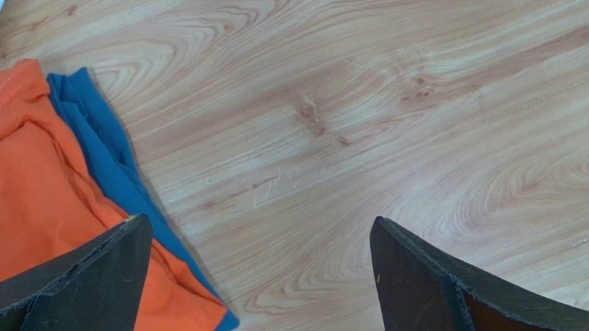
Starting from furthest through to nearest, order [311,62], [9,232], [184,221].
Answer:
1. [311,62]
2. [184,221]
3. [9,232]

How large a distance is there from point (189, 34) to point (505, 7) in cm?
25.6

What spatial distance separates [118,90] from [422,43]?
0.800 ft

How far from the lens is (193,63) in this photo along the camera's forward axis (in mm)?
346

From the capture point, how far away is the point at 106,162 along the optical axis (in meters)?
0.295

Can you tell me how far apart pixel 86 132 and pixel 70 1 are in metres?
0.125

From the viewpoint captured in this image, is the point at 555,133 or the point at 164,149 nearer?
the point at 164,149

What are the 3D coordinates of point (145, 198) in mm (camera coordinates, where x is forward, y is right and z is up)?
(300, -105, -23)

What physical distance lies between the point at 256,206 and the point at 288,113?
0.251ft

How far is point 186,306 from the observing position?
0.944 ft

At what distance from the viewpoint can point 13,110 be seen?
0.264 m

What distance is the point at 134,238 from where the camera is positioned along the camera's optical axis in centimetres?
12.8

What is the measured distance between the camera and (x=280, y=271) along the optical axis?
33.1 centimetres

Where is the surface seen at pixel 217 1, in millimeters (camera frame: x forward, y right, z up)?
(354, -62, 133)

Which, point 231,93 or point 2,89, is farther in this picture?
point 231,93

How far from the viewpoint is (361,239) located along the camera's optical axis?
339mm

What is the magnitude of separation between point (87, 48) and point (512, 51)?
0.340 metres

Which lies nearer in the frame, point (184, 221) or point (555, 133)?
point (184, 221)

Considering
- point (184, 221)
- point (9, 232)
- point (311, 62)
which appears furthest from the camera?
point (311, 62)

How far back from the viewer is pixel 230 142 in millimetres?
340

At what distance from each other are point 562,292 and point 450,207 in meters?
0.106

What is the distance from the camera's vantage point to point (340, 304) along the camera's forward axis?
33.2cm

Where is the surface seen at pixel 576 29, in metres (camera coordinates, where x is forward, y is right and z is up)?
(0.372, 0.226, 0.110)
